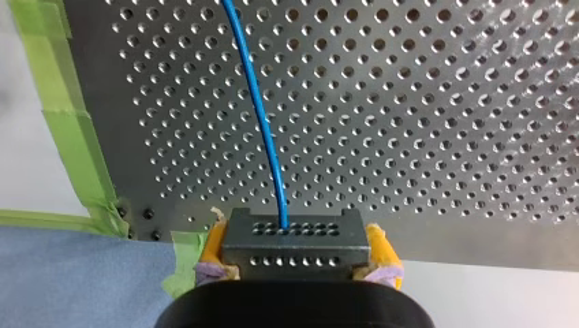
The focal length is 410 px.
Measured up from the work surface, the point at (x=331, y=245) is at 21.0 centimeters.
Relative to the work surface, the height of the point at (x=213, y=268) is 21.8 centimeters.
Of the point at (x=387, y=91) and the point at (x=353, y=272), the point at (x=353, y=272) is higher.
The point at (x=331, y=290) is 23.6 centimeters above the work surface.
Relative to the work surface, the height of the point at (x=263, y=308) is 24.2 centimeters.
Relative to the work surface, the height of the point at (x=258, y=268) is 21.5 centimeters.
